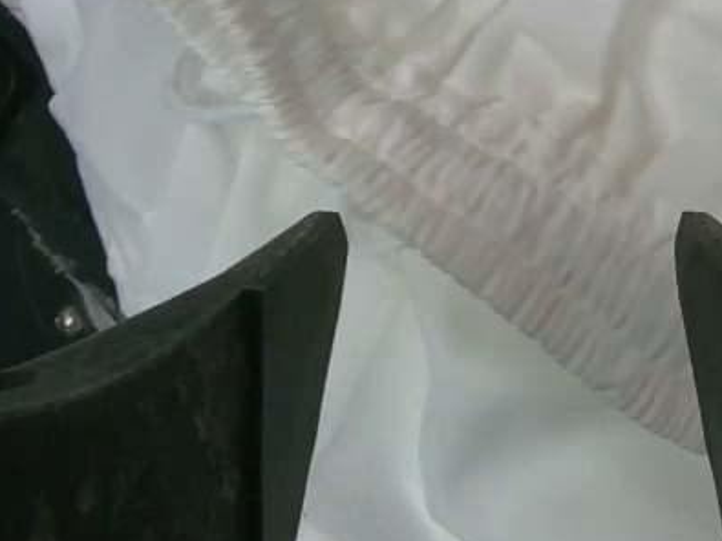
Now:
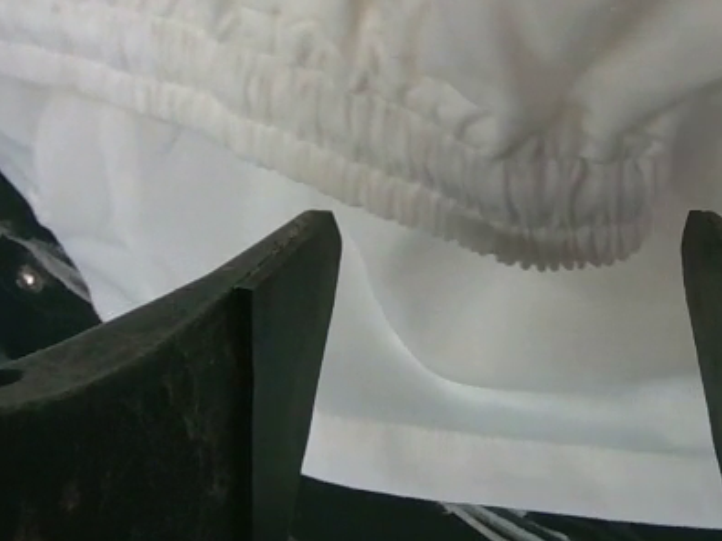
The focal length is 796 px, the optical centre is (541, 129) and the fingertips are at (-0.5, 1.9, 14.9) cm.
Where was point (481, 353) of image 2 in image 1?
[499, 522]
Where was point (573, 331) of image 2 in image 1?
[601, 517]
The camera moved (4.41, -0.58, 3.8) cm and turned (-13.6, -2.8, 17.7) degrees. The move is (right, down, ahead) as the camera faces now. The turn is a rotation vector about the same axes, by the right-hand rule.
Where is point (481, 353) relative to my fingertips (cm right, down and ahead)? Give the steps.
In image 1: (499, 522)
Lens distortion: small
With the camera's turn undone = (499, 522) rotated by (13.6, 2.8, -17.7) degrees = (624, 300)
Parallax in x = 624 - 481 = 143 px
Pixels from centre = 624 - 541 = 83 px
Depth = (focal length · move right - pixels from centre · move ahead) / parallax = (796 · 4.41 - 83 · 3.8) / 143 = (3510.36 - 315.4) / 143 = 3194.96 / 143 = 22.3 cm
Right of the camera = (x - centre x) · depth / focal length = (481 - 541) · 22.3 / 796 = -1.7 cm
Down from the camera = (y - centre y) · depth / focal length = (353 - 129) · 22.3 / 796 = 6.3 cm
Offset = (right, down, depth) - fingertips = (-1.7, 6.3, 22.3) - (-0.5, 1.9, 14.9) = (-1.2, 4.4, 7.4) cm
Between the fingers? no
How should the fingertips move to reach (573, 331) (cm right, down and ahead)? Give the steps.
In image 1: (601, 517)
Lens distortion: small
With the camera's turn undone = (601, 517) rotated by (13.6, 2.8, -17.7) degrees = (713, 270)
Parallax in x = 713 - 573 = 140 px
Pixels from centre = 713 - 541 = 172 px
Depth = (focal length · move right - pixels from centre · move ahead) / parallax = (796 · 4.41 - 172 · 3.8) / 140 = (3510.36 - 653.6) / 140 = 2856.76 / 140 = 20.4 cm
Right of the camera = (x - centre x) · depth / focal length = (573 - 541) · 20.4 / 796 = 0.8 cm
Down from the camera = (y - centre y) · depth / focal length = (331 - 129) · 20.4 / 796 = 5.2 cm
Offset = (right, down, depth) - fingertips = (0.8, 5.2, 20.4) - (-0.5, 1.9, 14.9) = (1.3, 3.3, 5.5) cm
Between the fingers? no
